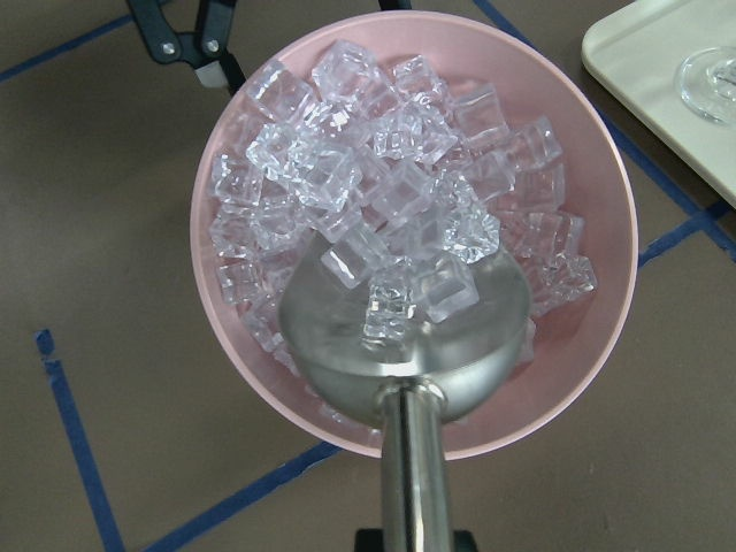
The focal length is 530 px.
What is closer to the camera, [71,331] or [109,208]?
[71,331]

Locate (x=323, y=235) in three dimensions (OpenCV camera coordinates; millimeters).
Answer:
(-18, -16, 212)

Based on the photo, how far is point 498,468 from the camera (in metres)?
0.290

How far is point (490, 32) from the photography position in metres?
0.274

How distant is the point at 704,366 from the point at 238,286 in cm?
26.2

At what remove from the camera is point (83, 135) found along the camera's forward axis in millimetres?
412

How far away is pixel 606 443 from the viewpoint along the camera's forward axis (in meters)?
0.291

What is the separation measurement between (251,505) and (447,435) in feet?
0.417

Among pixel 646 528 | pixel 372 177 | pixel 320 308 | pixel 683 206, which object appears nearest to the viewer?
pixel 320 308

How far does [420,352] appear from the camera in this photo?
0.159 m

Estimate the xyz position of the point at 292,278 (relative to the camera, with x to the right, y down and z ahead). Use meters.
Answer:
(-0.028, 0.002, 0.194)

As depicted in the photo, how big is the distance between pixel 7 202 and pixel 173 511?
0.859ft

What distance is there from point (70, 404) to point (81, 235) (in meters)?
0.120

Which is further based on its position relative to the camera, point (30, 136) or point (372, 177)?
point (30, 136)

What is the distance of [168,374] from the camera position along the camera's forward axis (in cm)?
32.9

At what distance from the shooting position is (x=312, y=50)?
10.37 inches

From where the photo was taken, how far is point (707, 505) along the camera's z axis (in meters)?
0.274

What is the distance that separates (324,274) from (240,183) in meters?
0.078

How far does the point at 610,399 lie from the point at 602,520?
0.209ft

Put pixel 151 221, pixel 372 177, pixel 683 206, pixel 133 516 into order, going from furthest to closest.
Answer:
pixel 151 221 → pixel 683 206 → pixel 133 516 → pixel 372 177

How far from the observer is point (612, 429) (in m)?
0.293

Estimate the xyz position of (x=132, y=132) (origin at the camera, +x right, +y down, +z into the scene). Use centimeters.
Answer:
(-18.2, -10.9, 40.8)
